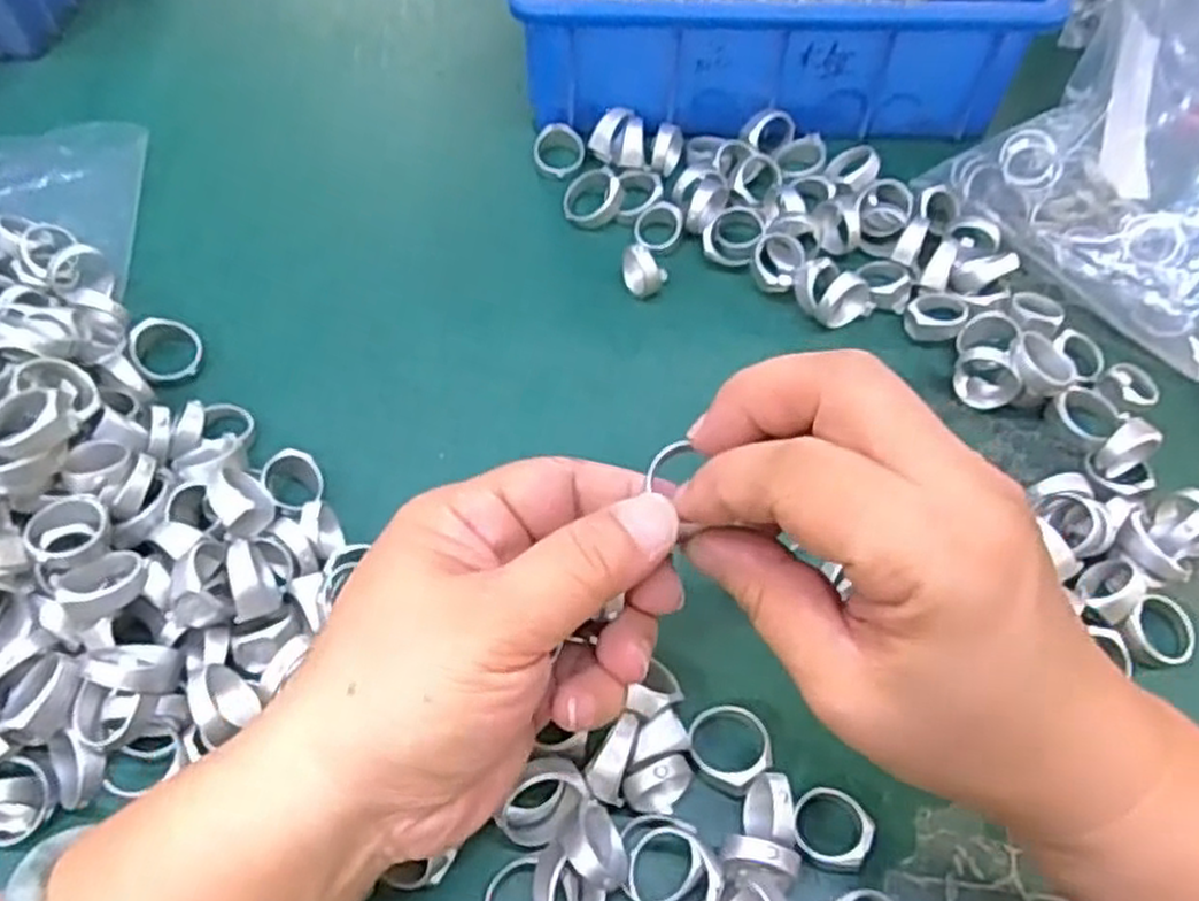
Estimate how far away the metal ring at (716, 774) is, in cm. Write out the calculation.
Edge pixels: (731, 704), (731, 794)
Real span ≈ 2.8 cm
Span in pixels = 794 - 704 = 90 px
Focal length ≈ 900 px
Depth = focal length · real span / span in pixels = 900 · 2.8 / 90 = 28.0 cm
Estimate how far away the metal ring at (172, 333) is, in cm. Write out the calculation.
Edge pixels: (127, 350), (204, 350)
Real span ≈ 3.1 cm
Span in pixels = 204 - 127 = 77 px
Depth = focal length · real span / span in pixels = 900 · 3.1 / 77 = 36.2 cm
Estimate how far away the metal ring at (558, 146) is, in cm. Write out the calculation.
Edge pixels: (559, 123), (559, 180)
Real span ≈ 2.7 cm
Span in pixels = 180 - 123 = 57 px
Depth = focal length · real span / span in pixels = 900 · 2.7 / 57 = 42.6 cm
